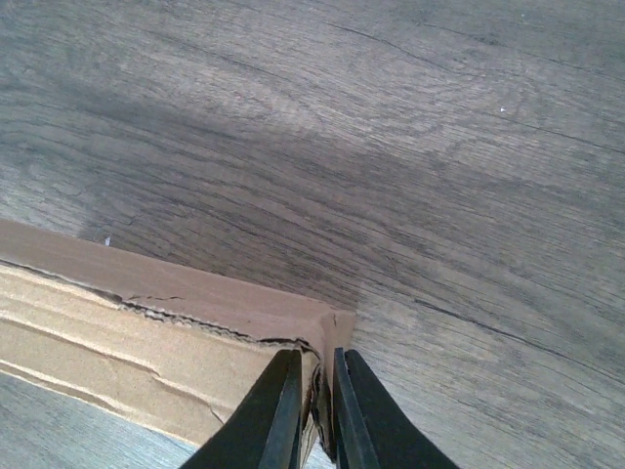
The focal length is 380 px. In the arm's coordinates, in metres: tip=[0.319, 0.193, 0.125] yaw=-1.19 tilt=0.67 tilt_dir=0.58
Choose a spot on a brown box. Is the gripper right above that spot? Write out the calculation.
Brown box: pixel (163, 344)
Spot straight below the gripper: (316, 372)
Gap right in the picture ≈ -0.054 m
Gap up in the picture ≈ 0.004 m
Picture right, in the arm's axes = (cos(yaw), sin(yaw)) = (cos(-1.19), sin(-1.19)) = (0.372, -0.928)
Picture up, in the arm's axes = (-sin(yaw), cos(yaw)) = (0.928, 0.372)
Move = gap right * picture right + gap up * picture up = -0.054 * (0.372, -0.928) + 0.004 * (0.928, 0.372) = (-0.016, 0.052) m
Target = tip + move = (0.319, 0.193) + (-0.016, 0.052) = (0.303, 0.245) m
Length of the move = sqrt((-0.016)^2 + 0.052^2) = 0.054 m
Lined up (within 0.02 m)? 0.054 >= 0.02, so no
